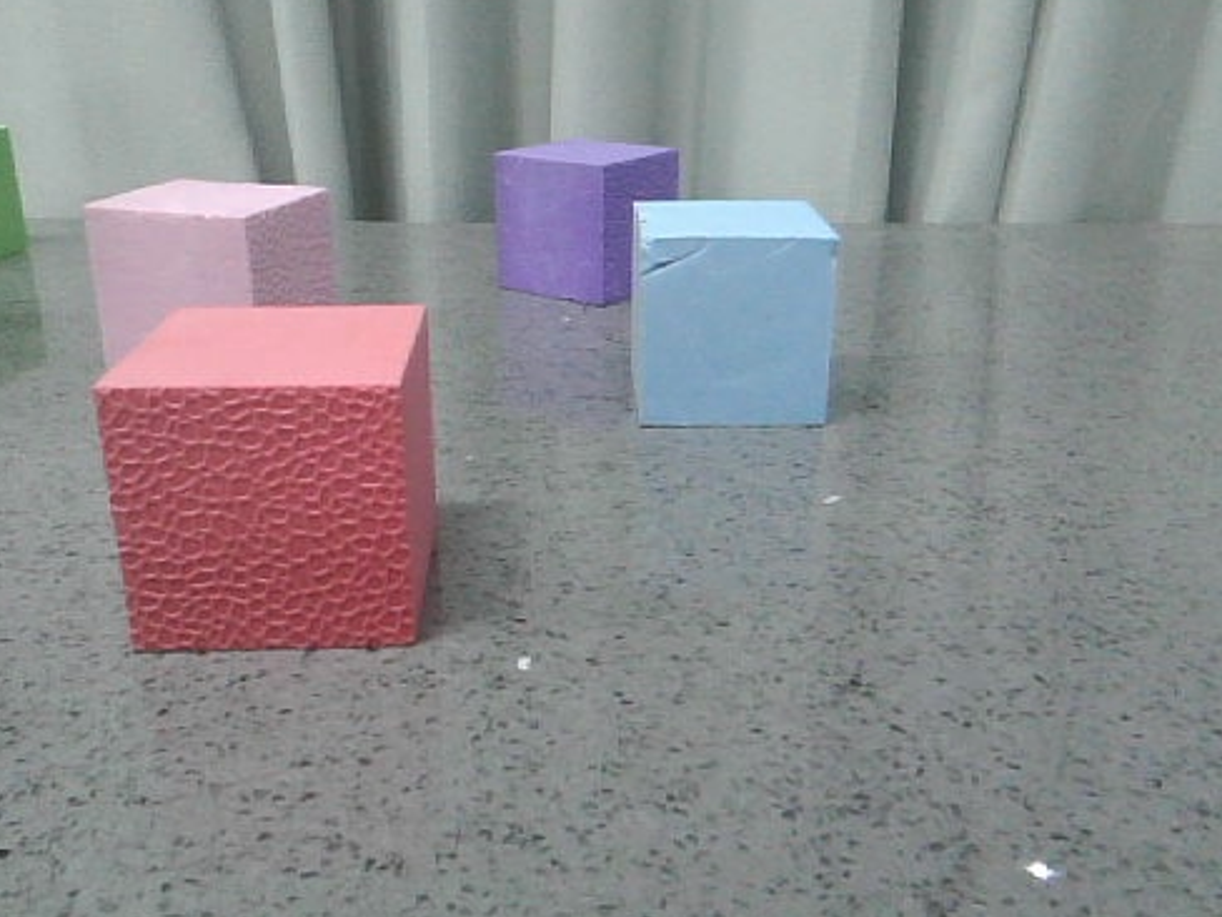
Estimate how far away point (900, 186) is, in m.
0.72
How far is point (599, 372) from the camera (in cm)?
54.3
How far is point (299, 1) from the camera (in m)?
0.66
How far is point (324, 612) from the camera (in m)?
0.26
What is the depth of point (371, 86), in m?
0.77
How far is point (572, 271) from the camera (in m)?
0.53
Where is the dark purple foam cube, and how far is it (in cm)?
(562, 211), 52.3 cm
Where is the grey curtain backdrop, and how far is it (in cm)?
(945, 76), 68.6 cm
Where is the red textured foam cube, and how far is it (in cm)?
(266, 469), 24.9 cm
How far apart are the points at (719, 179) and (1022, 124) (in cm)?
17.0
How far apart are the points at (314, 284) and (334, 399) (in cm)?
22.0
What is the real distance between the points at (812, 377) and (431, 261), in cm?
39.2
